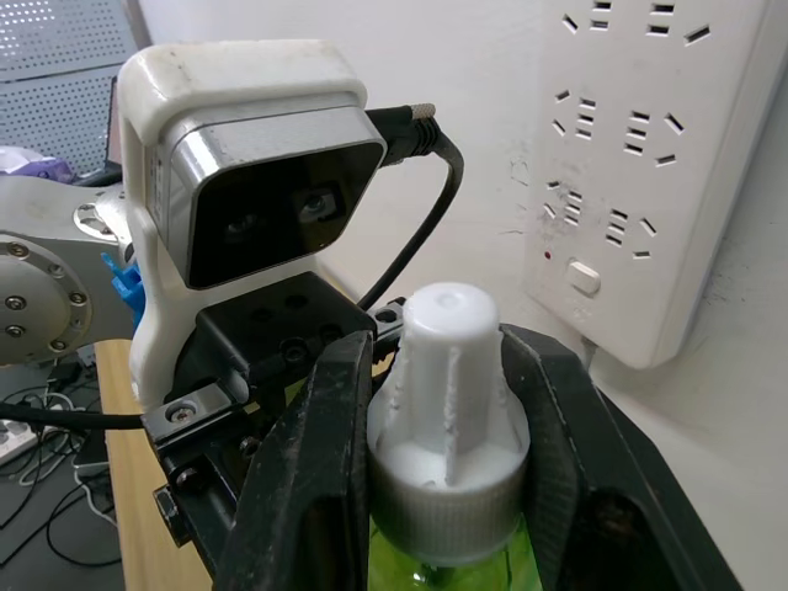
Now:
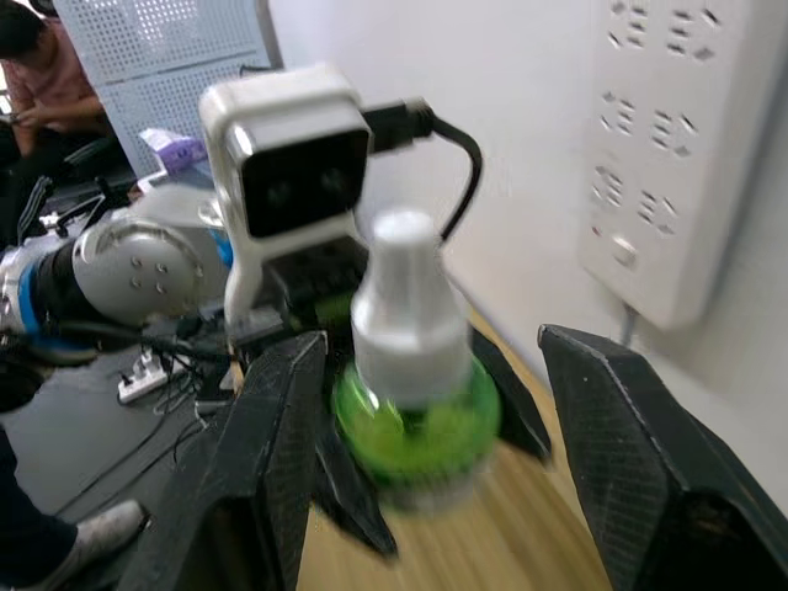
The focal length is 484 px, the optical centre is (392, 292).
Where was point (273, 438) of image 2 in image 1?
on the gripper
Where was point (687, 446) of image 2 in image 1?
on the gripper
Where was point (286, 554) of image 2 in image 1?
on the gripper
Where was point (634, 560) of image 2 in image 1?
on the gripper
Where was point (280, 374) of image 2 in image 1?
on the gripper
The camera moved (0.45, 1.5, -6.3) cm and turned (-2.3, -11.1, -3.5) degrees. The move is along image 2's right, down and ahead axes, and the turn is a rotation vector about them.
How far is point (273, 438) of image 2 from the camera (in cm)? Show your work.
In image 1: it moves with the camera, so can't triangulate
Depth by eye ≈ 6.5 cm
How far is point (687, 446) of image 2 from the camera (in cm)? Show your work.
In image 1: it moves with the camera, so can't triangulate
Depth by eye ≈ 6.2 cm
